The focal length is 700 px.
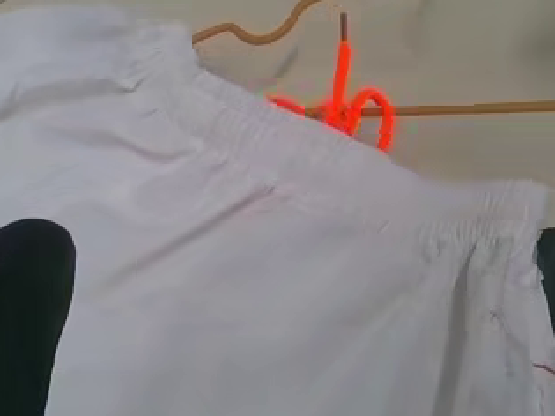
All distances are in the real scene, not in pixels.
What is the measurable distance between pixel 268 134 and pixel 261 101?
0.075ft

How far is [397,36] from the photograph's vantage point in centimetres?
35.5

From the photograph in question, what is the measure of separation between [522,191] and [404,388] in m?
0.089

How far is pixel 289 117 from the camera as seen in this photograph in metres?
0.291

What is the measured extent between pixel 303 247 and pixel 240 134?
0.066 metres

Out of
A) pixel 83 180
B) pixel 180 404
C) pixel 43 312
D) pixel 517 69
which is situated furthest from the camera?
pixel 517 69

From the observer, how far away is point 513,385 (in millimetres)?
207

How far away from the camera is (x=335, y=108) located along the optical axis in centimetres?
30.6

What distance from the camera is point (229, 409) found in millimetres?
209

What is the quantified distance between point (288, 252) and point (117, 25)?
0.528 ft

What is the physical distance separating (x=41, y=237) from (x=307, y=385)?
5.32 inches

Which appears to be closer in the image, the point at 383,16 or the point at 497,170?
the point at 497,170

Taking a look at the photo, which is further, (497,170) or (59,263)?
(497,170)

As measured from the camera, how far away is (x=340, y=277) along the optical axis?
23.5 centimetres

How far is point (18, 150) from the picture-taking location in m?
0.280

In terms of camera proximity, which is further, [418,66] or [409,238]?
[418,66]

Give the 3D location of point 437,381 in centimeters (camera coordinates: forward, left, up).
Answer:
(21.0, -4.8, -5.2)

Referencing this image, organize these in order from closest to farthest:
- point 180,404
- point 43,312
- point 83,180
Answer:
point 43,312 → point 180,404 → point 83,180

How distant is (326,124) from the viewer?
0.293 metres

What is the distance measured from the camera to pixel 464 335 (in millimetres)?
218

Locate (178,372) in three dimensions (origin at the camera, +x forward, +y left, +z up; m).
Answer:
(0.217, 0.031, -0.052)

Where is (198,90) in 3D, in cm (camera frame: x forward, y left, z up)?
(30.5, 3.5, 5.2)

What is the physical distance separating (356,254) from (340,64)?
0.413 ft
